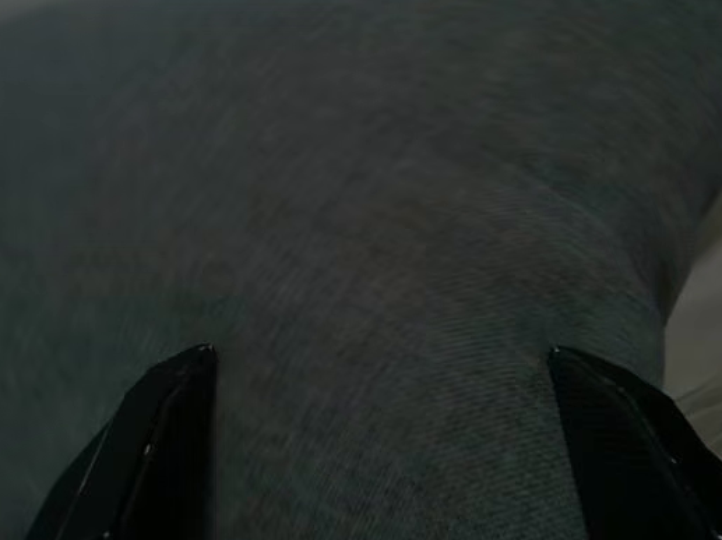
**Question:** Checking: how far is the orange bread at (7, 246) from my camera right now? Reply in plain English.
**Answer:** I can't spot any orange bread.

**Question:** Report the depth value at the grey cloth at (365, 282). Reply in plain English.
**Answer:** 4.4 inches or so.

